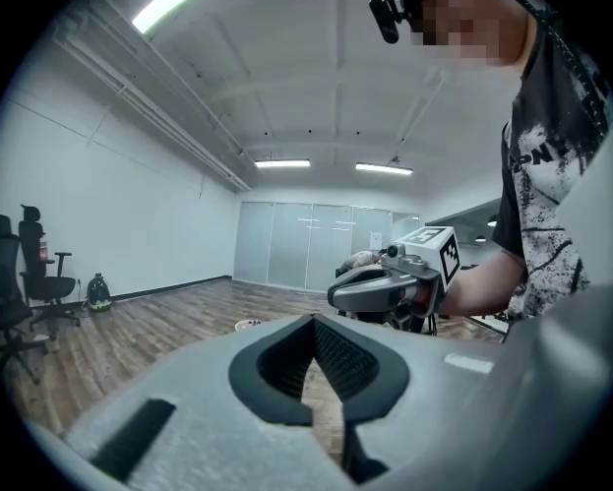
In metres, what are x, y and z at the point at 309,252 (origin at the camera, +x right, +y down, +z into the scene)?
(0.077, 0.179, 3.854)

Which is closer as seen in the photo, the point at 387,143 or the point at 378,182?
the point at 387,143

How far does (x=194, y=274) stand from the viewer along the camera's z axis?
2919 millimetres

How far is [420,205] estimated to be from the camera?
3551 mm

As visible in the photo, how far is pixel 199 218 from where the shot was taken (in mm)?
2936

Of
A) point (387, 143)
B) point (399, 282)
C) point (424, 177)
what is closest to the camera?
point (399, 282)

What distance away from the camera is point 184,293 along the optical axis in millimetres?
2325

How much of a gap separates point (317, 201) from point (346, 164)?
1338 millimetres

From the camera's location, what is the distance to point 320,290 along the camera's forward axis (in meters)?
3.760

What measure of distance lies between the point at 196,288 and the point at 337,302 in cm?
363.8

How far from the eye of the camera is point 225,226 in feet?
12.570

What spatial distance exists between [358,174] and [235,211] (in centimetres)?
371.4

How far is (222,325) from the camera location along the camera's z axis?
1.664 metres

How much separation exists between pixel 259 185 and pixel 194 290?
324.6 cm

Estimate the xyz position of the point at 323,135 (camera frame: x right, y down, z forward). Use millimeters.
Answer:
(371, -2480, 2879)

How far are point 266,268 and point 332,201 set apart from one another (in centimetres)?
254.0

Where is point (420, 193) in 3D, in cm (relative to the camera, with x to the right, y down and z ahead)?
(330.1, -150.4, 355.0)

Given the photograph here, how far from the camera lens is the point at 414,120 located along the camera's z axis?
197.9cm

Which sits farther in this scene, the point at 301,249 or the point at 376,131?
the point at 301,249

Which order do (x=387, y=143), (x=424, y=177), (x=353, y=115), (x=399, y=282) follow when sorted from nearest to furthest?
(x=399, y=282), (x=353, y=115), (x=387, y=143), (x=424, y=177)

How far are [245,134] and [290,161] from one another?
5.053 feet

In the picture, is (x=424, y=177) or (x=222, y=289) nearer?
(x=222, y=289)

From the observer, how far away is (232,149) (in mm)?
2994
